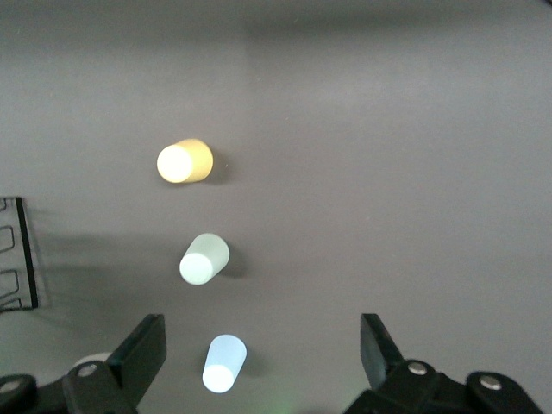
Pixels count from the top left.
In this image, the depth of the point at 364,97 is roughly 22 inches.
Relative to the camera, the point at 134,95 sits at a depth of 23 inches.
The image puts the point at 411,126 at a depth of 22 inches.
